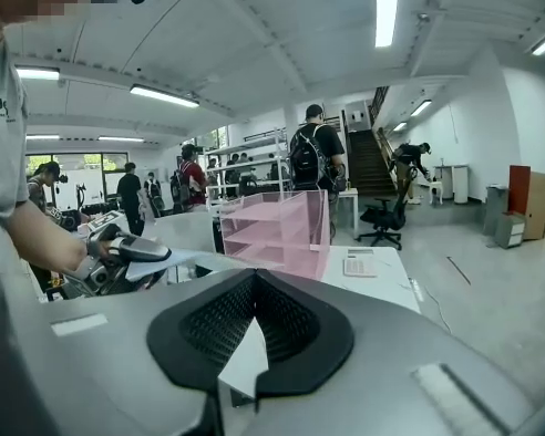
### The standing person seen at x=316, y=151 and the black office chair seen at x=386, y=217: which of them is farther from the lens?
black office chair

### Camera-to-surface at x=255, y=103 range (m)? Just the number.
3.23

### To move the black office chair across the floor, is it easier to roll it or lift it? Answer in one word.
Roll

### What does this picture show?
A wide-angle view from a gripper shows a bright indoor workspace with several people, a pink shelf unit on a white table, metal shelving, an office chair and a staircase in the back.

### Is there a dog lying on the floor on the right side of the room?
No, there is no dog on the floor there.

